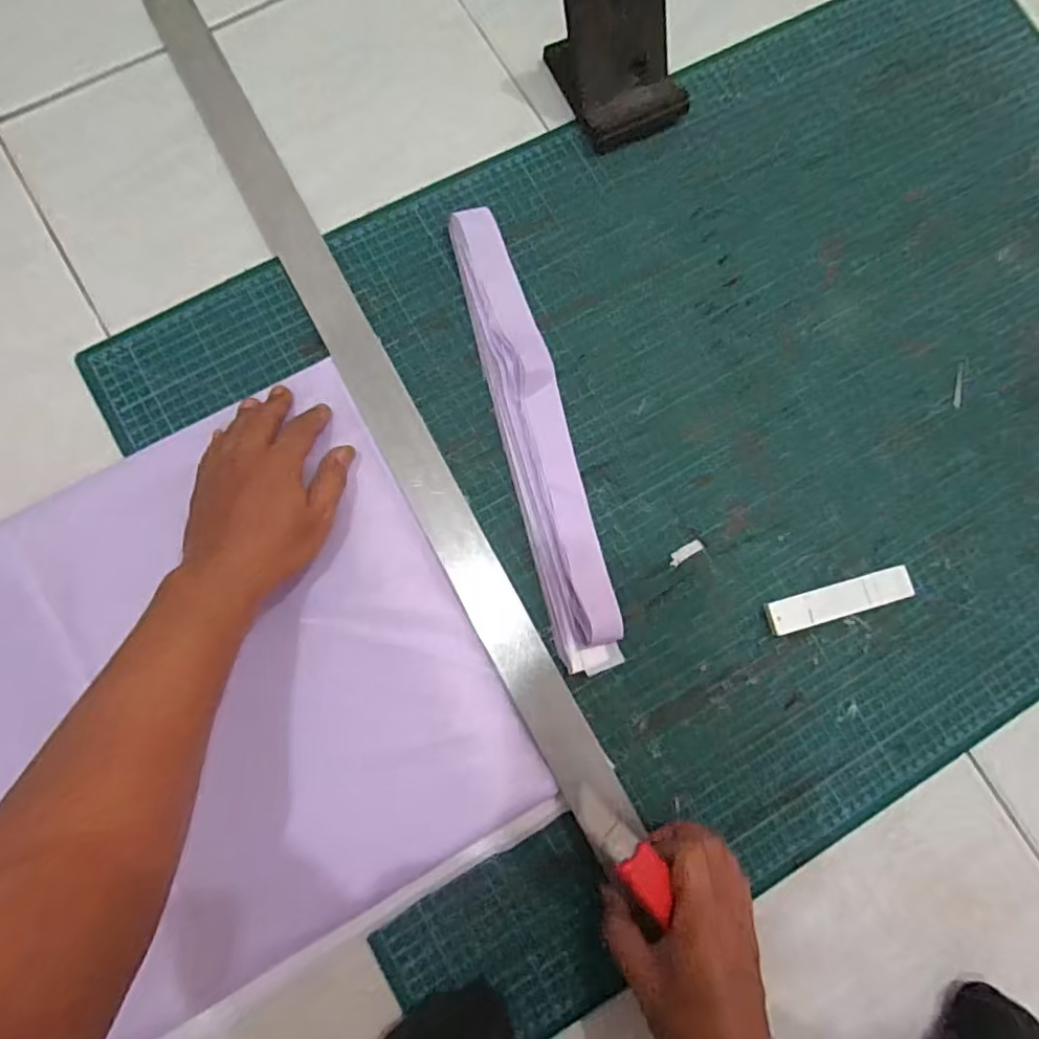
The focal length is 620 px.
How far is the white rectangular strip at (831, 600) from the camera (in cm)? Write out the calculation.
Edges: (768, 621), (911, 580)
Real span: about 11.6 cm
Apparent span = sqrt((911 - 768)^2 + (621 - 580)^2) = 149 px
Depth = focal length * real span / apparent span = 620 * 11.6 / 149 = 48.3 cm
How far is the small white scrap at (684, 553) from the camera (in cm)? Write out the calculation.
Edges: (669, 563), (701, 542)
Real span: about 3.0 cm
Apparent span = sqrt((701 - 669)^2 + (563 - 542)^2) = 38 px
Depth = focal length * real span / apparent span = 620 * 3.0 / 38 = 48.9 cm
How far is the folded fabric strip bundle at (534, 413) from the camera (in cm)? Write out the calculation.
Edges: (475, 207), (599, 672)
Real span: about 37.5 cm
Apparent span = sqrt((599 - 475)^2 + (672 - 207)^2) = 481 px
Depth = focal length * real span / apparent span = 620 * 37.5 / 481 = 48.3 cm
